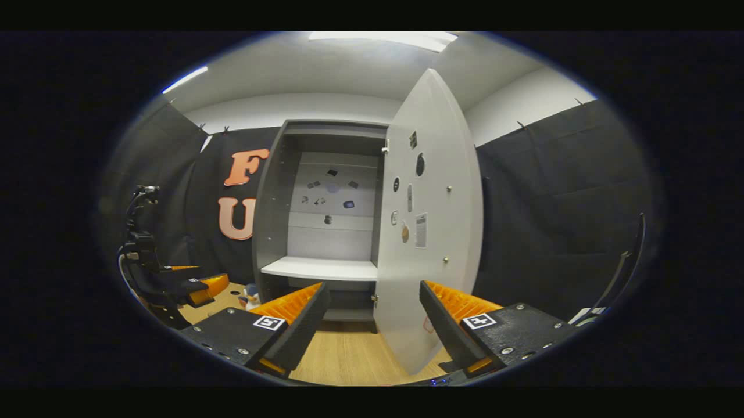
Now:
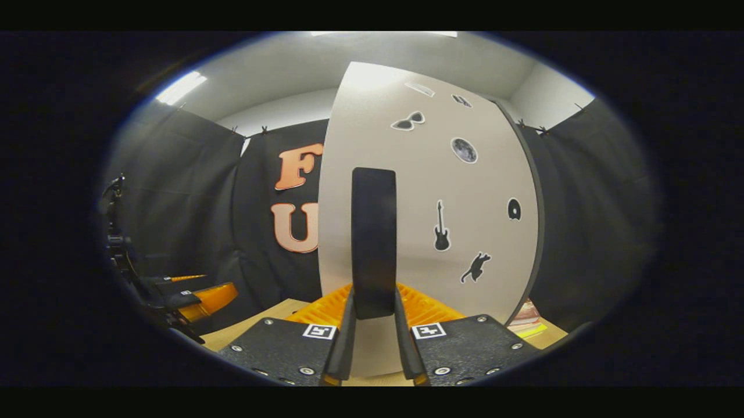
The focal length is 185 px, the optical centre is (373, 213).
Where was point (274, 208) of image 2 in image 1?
[221, 200]
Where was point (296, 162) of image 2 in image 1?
[244, 163]
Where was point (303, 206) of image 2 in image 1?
[244, 201]
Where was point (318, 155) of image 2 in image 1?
[263, 159]
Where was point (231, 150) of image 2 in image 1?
[194, 145]
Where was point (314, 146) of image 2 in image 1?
[262, 151]
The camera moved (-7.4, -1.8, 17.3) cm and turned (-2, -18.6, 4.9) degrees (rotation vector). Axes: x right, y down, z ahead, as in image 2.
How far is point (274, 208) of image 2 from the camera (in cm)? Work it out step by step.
In image 1: (221, 200)
Lens distortion: too large to triangulate
Depth ≈ 64.4 cm
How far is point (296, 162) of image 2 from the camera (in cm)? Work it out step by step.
In image 1: (244, 163)
Lens distortion: too large to triangulate
Depth ≈ 64.2 cm
